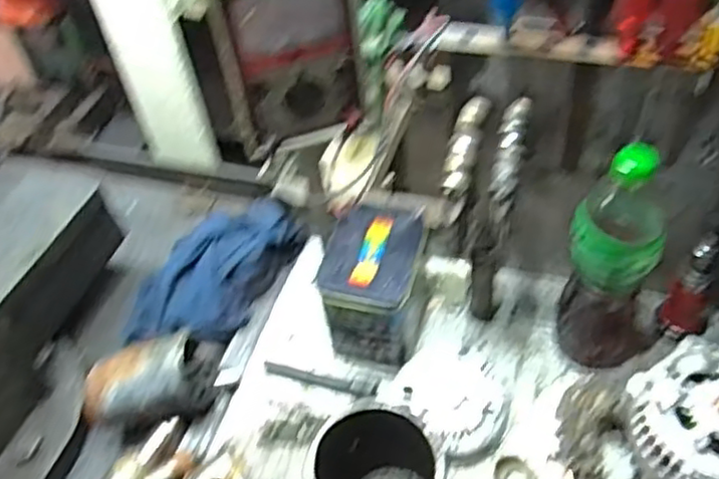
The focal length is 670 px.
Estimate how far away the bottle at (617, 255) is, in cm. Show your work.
Edge pixels: (633, 142), (597, 370)
Actual span: about 21.9 cm
Apparent span = sqrt((633 - 597)^2 + (370 - 142)^2) = 231 px
Distance = focal length * actual span / apparent span = 670 * 21.9 / 231 = 63.5 cm
